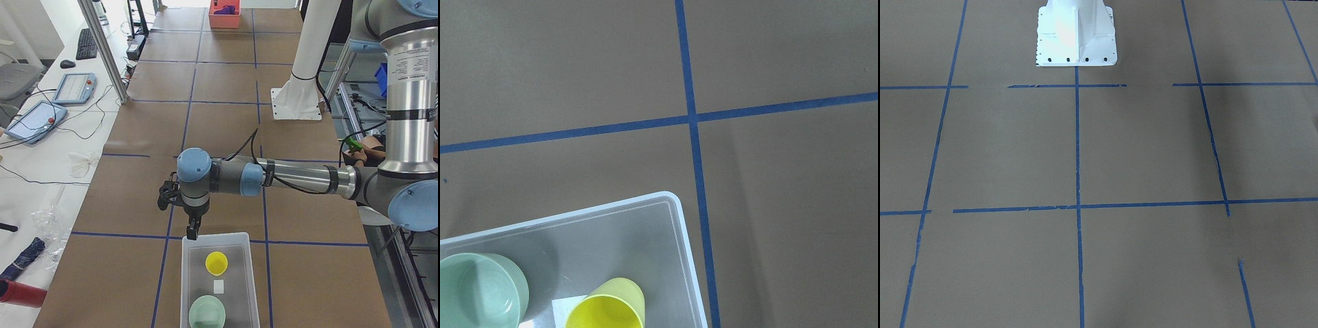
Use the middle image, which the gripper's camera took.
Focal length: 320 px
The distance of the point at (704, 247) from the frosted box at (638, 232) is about 80 mm.
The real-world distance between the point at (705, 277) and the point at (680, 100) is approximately 213 mm.
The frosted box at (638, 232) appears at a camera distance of 379 mm.
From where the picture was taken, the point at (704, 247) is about 375 mm away.
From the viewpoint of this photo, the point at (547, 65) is 395 mm away.
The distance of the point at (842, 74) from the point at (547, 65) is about 353 mm.
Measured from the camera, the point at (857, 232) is 363 mm away.
